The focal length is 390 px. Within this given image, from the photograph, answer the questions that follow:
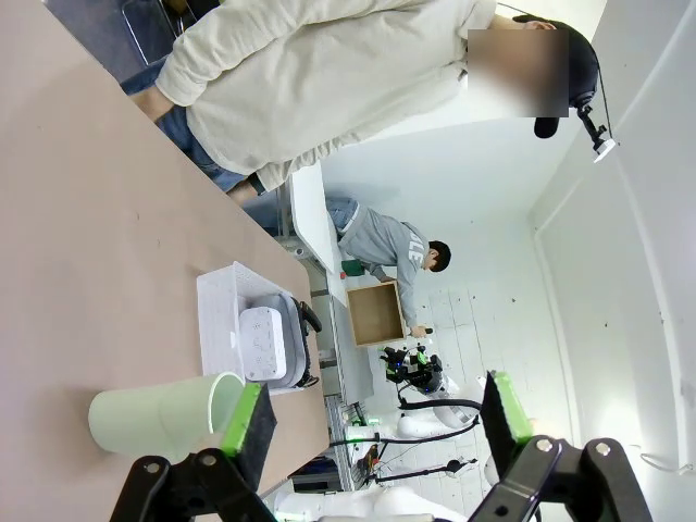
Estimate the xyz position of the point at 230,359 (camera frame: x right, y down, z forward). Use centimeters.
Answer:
(-17.3, 13.5, 55.0)

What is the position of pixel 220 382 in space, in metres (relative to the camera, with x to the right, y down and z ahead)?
(-0.115, 0.103, 0.331)

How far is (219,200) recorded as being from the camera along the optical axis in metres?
0.732

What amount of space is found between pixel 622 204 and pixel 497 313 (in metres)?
1.637

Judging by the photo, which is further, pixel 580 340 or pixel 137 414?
pixel 580 340

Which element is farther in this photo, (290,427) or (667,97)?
(667,97)

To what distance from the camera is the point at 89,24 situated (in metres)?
1.132

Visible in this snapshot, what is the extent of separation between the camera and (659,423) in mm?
1707

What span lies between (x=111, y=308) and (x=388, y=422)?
6.926 ft

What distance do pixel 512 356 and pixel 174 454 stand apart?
3.411 metres

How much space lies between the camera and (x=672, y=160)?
4.744ft

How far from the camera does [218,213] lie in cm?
72.1

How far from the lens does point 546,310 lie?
3.286 meters

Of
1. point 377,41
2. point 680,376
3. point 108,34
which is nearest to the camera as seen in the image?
point 377,41

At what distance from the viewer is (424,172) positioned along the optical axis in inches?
113.95

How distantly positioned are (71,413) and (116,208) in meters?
0.253

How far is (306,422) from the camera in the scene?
96.2 centimetres
